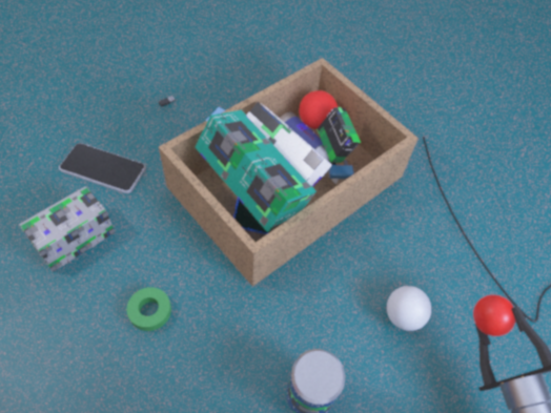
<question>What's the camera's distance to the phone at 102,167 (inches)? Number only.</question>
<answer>40.1</answer>
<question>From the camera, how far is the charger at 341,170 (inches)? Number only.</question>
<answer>38.3</answer>
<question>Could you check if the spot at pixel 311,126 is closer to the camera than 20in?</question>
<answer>No.</answer>
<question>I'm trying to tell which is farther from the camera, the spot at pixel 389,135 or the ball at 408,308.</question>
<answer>spot at pixel 389,135</answer>
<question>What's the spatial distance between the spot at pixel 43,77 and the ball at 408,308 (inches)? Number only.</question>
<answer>34.7</answer>
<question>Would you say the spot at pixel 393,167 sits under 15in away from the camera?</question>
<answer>No.</answer>
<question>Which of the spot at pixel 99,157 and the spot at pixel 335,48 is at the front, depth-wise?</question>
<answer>spot at pixel 99,157</answer>
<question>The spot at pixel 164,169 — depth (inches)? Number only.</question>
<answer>37.8</answer>
